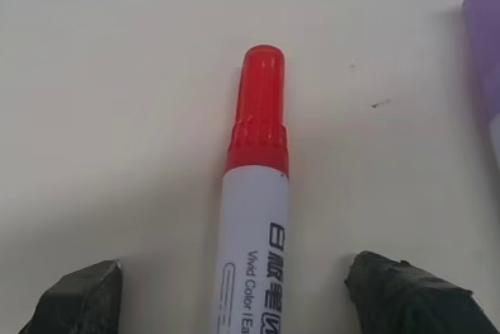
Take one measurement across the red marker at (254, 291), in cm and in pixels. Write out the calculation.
Real size ≈ 1.3 cm
Opposite edges: (215, 288), (282, 294)
Size in the image = √((282 - 215)² + (294 - 288)²) = 67 px
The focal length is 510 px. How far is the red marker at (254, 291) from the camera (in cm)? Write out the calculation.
Distance from the camera = focal length × real size / size in the image = 510 × 1.3 / 67 = 9.9 cm
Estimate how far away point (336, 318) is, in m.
0.11
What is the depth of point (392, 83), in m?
0.13
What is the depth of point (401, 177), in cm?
11.9
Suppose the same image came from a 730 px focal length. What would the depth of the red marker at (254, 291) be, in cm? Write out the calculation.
Distance from the camera = focal length × real size / size in the image = 730 × 1.3 / 67 = 14.2 cm
